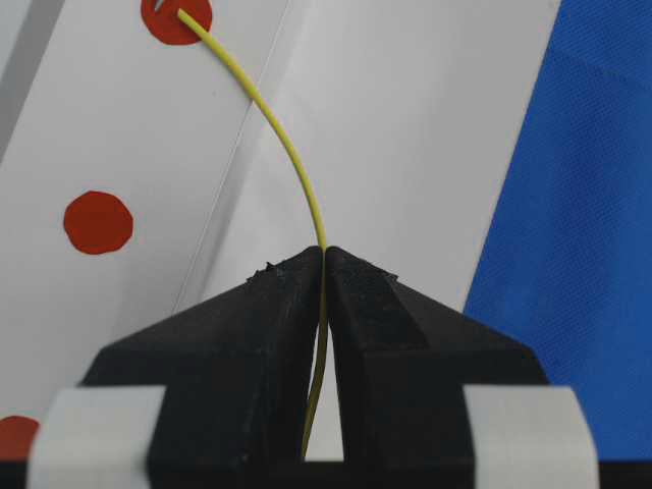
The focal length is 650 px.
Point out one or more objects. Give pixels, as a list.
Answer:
- thin yellow-green solder wire (290, 151)

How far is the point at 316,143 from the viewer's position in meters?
0.194

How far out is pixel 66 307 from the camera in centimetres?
16.3

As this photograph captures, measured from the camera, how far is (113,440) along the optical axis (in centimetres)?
6.4

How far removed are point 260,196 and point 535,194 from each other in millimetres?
94

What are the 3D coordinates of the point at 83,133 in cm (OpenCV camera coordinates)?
(-5.8, -2.7, 16.2)

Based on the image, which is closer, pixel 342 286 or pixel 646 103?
pixel 342 286

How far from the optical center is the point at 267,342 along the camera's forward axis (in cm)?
8.0

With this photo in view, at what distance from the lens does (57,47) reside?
0.527ft

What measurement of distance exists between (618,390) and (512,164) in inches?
3.38

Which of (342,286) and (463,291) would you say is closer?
(342,286)

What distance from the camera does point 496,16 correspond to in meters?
0.209

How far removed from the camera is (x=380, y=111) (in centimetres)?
19.9

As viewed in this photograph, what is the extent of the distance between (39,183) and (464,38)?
0.134m

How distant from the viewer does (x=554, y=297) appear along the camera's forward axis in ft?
0.714

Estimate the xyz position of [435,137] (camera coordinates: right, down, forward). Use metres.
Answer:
(0.038, -0.032, 0.203)

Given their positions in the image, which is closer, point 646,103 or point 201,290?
point 201,290

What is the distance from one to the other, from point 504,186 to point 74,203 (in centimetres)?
13.4
